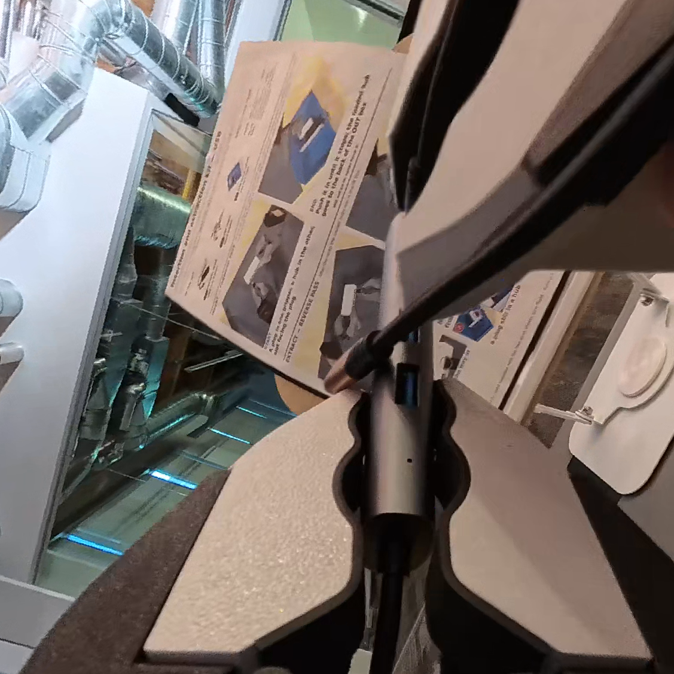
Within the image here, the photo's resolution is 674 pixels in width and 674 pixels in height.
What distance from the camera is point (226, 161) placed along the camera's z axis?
57.7 cm

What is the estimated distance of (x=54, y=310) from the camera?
9.562 ft

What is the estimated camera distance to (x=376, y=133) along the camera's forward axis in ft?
1.446

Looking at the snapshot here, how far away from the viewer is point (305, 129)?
1.594 ft

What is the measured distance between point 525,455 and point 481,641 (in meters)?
0.042

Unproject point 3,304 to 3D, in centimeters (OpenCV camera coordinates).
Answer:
(-165.9, -11.5, 280.5)

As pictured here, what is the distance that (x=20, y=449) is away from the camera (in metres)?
2.996

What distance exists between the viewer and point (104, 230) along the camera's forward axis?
285.4 cm

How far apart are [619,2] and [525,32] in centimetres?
1.7

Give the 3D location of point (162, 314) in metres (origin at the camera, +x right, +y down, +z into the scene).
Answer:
(-1.489, -0.130, 4.662)

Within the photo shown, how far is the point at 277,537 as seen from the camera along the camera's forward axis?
77mm

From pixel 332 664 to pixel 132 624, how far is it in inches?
1.16

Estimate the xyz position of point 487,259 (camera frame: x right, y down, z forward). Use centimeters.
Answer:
(2.5, -1.2, 7.9)

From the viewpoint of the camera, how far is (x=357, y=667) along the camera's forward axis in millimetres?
3206

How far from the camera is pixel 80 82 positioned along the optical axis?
2.655m
